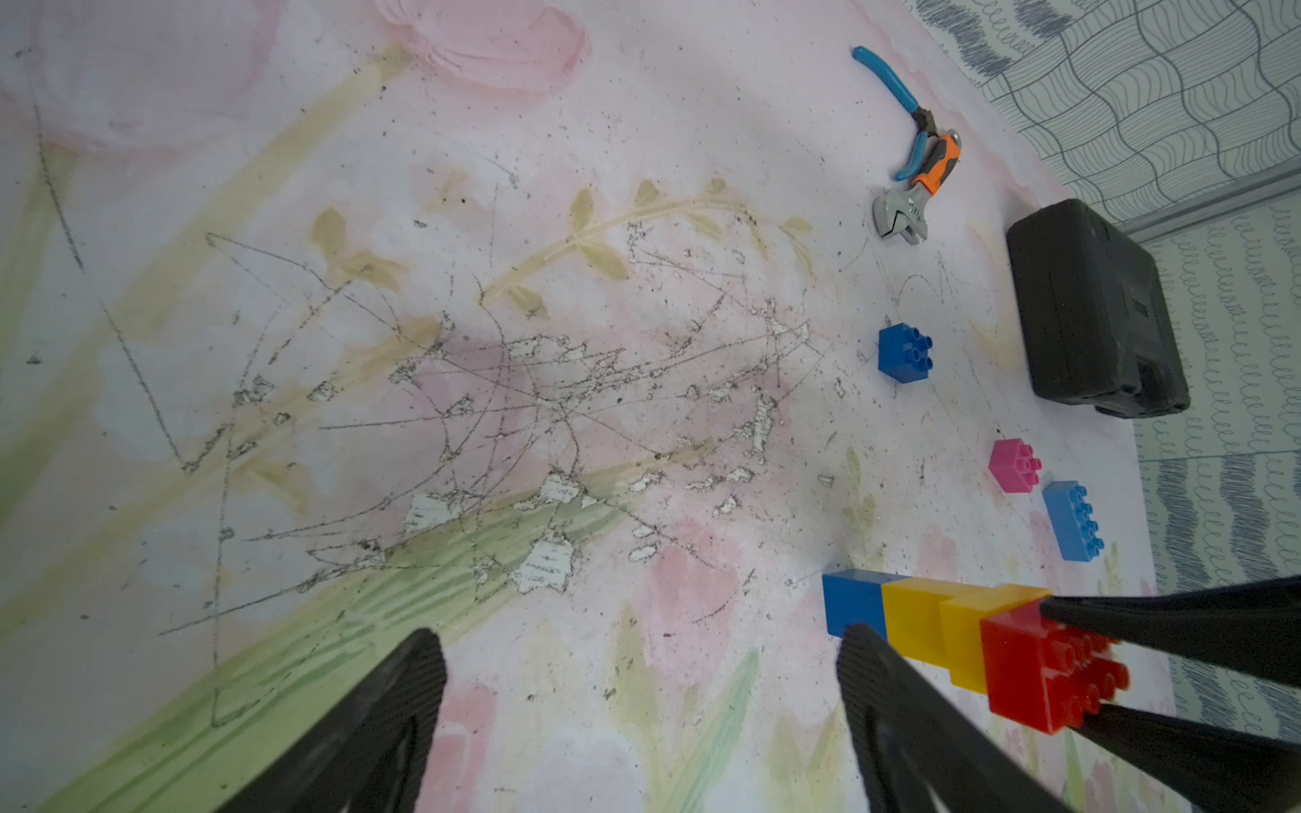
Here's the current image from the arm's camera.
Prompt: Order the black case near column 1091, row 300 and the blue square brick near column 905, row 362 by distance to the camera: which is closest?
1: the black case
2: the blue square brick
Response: 2

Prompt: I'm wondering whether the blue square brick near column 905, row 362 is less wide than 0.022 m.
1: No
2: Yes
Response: 1

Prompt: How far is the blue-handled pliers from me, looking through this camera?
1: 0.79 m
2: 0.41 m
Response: 2

